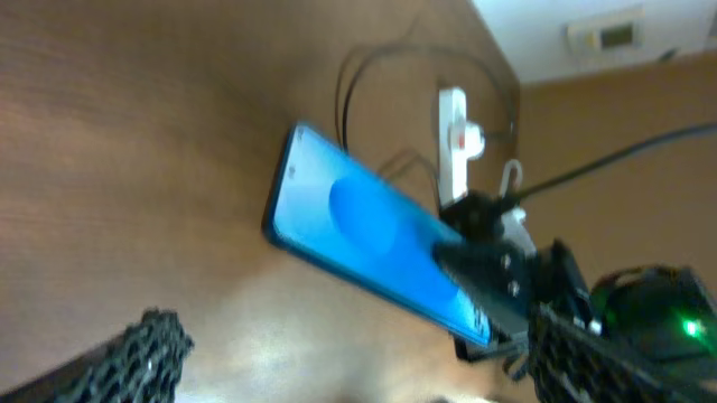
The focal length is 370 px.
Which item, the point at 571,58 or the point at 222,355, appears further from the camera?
the point at 571,58

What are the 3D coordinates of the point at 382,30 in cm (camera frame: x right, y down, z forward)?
(2.9, -21.5, 45.3)

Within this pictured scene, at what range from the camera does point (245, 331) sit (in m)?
0.303

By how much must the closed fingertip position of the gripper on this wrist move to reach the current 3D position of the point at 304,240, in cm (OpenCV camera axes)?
(-2.3, -1.8, 6.1)

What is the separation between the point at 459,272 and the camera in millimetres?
214

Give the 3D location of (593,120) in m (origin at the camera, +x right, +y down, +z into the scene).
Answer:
(0.561, -0.197, 0.864)

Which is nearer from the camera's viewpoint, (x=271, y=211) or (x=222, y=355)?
(x=271, y=211)

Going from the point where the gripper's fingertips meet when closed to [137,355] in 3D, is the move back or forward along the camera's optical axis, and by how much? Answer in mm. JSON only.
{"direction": "back", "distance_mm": 20}

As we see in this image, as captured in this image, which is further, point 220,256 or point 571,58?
point 571,58

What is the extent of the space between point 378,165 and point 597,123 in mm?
692

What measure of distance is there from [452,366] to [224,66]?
23.93 inches

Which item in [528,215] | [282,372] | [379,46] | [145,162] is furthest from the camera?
[528,215]

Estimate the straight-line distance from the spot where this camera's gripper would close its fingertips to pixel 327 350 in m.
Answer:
0.316

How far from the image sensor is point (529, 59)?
2.826 ft

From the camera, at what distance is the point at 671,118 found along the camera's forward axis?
0.769 m

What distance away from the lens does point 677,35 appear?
2.349 ft

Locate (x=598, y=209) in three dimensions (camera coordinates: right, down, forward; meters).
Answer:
(0.543, 0.017, 0.818)

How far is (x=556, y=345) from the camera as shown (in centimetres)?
8.7

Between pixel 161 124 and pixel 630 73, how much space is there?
993 millimetres

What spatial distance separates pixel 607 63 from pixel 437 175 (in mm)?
578

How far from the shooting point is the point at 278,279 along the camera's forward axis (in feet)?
1.079

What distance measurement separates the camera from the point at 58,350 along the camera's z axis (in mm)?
204

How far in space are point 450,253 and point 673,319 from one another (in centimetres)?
16.3

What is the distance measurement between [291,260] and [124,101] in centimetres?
18.5

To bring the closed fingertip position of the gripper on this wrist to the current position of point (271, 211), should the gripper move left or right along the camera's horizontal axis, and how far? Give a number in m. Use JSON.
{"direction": "left", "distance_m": 0.036}

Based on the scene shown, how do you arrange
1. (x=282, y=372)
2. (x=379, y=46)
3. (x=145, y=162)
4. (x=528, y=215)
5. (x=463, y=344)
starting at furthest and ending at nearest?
(x=528, y=215) → (x=379, y=46) → (x=282, y=372) → (x=463, y=344) → (x=145, y=162)

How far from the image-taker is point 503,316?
0.219 m
